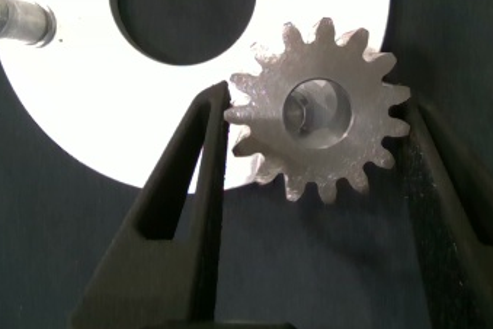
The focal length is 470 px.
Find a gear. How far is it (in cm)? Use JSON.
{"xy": [317, 120], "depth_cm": 10.8}
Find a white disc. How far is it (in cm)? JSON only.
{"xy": [106, 98], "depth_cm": 15.9}
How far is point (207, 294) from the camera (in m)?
0.08
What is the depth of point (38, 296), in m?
0.17
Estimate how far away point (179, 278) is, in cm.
7.0
